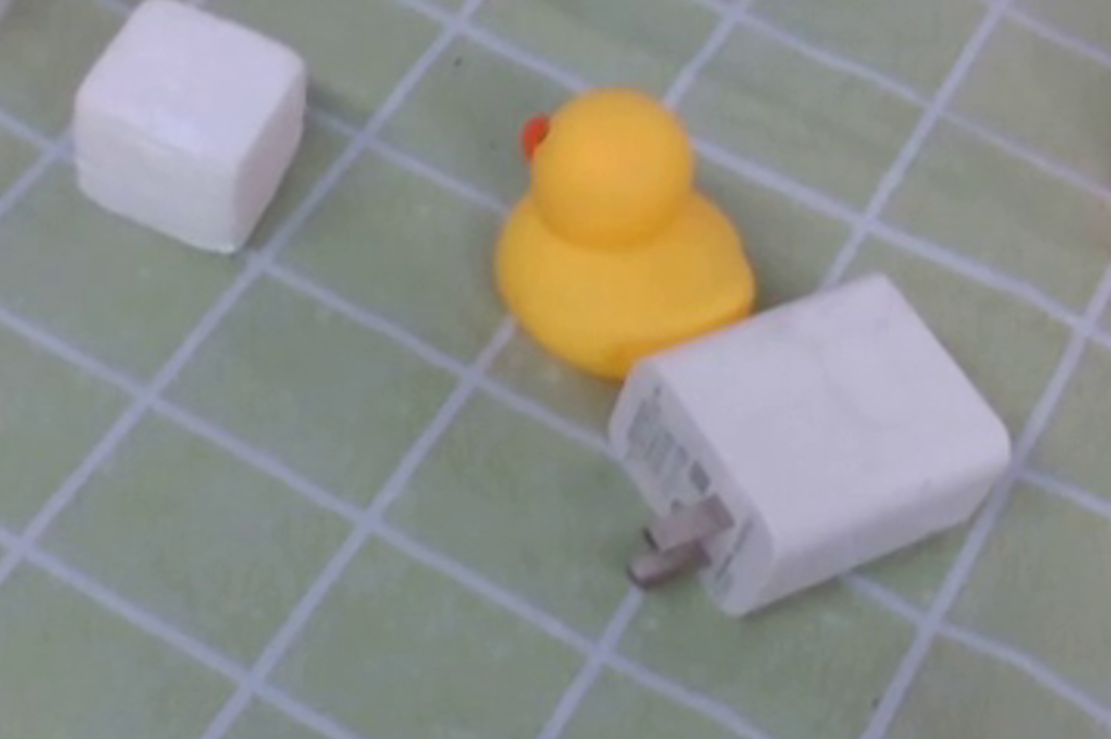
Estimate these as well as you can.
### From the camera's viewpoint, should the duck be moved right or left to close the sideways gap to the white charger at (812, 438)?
right

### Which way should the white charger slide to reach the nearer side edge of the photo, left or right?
right

